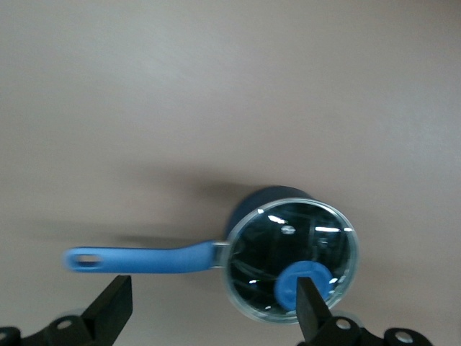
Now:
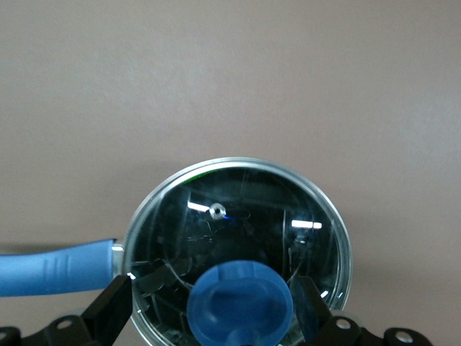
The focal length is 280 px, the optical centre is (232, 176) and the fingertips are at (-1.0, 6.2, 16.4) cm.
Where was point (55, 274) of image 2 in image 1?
[189, 262]
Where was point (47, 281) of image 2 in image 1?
[185, 266]
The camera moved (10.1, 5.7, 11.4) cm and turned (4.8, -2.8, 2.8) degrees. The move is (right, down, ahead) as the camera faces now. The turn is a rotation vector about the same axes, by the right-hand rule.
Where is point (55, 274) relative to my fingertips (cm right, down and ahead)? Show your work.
In image 1: (189, 262)
Lens distortion: small
With the camera's turn undone = (189, 262) rotated by (-4.8, 2.8, -2.8) degrees = (207, 290)
Shift in x = 207 - 55 = 152 px
Pixels from centre = 207 - 232 = -25 px
Depth = (focal length · move right - pixels from centre · move ahead) / shift = (280 · 10.1 - (-25) · 11.4) / 152 = (2828 - (-285)) / 152 = 3113 / 152 = 20.5 cm
Right of the camera ≈ -13.1 cm
Down from the camera ≈ 7.3 cm
From the fingertips = (right, down, depth) - fingertips = (-13.1, 7.3, 20.5) - (-1.0, 6.2, 16.4) = (-12.1, 1.1, 4.1) cm
Would closing now pinch that exact spot? no
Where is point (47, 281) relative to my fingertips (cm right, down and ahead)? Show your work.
In image 1: (185, 266)
Lens distortion: small
With the camera's turn undone = (185, 266) rotated by (-4.8, 2.8, -2.8) degrees = (203, 294)
Shift in x = 203 - 47 = 156 px
Pixels from centre = 203 - 232 = -29 px
Depth = (focal length · move right - pixels from centre · move ahead) / shift = (280 · 10.1 - (-29) · 11.4) / 156 = (2828 - (-330.6)) / 156 = 3158.6 / 156 = 20.2 cm
Right of the camera ≈ -13.5 cm
Down from the camera ≈ 7.7 cm
From the fingertips = (right, down, depth) - fingertips = (-13.5, 7.7, 20.2) - (-1.0, 6.2, 16.4) = (-12.5, 1.5, 3.8) cm
Would closing now pinch that exact spot? no
